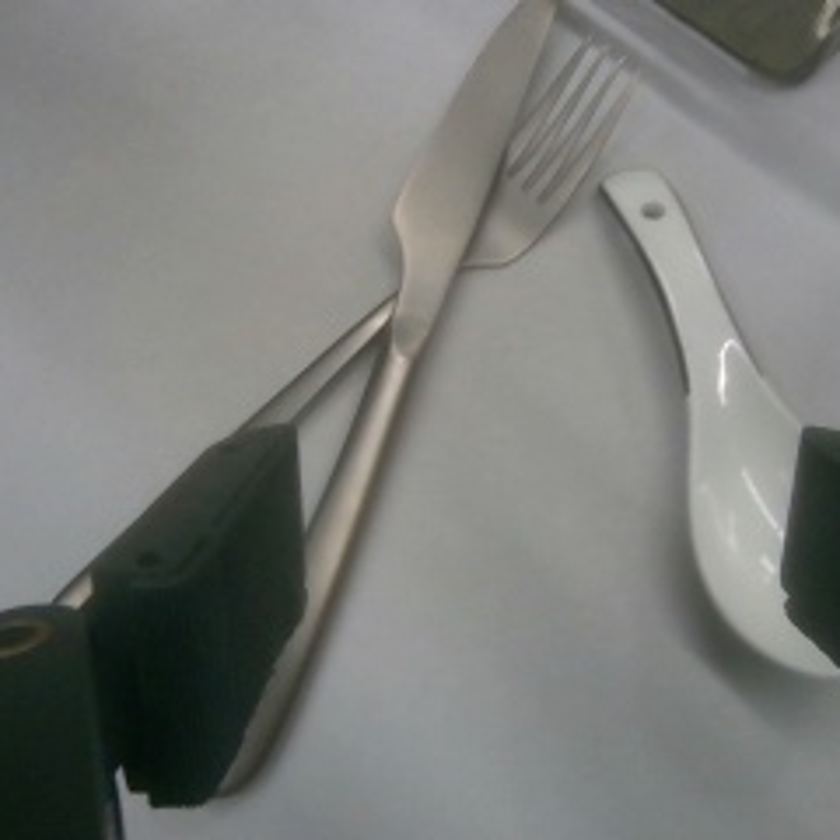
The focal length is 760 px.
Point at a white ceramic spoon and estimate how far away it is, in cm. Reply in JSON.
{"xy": [740, 421], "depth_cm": 17.2}
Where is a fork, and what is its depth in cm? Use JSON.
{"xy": [565, 131], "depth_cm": 20.9}
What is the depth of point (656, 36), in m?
0.222
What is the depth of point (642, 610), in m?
0.171
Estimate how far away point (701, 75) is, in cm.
21.7
